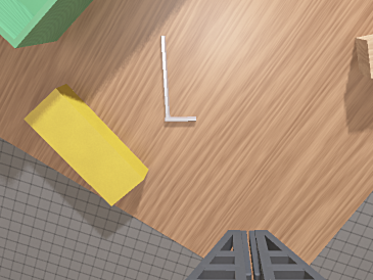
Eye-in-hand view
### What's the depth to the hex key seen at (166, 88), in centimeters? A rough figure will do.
about 26 cm

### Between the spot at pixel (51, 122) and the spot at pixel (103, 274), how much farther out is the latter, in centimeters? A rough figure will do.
about 5 cm

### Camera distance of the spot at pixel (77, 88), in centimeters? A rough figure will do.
about 27 cm

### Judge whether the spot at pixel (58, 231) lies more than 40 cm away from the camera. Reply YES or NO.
NO

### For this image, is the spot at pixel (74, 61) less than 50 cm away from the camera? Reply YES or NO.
YES

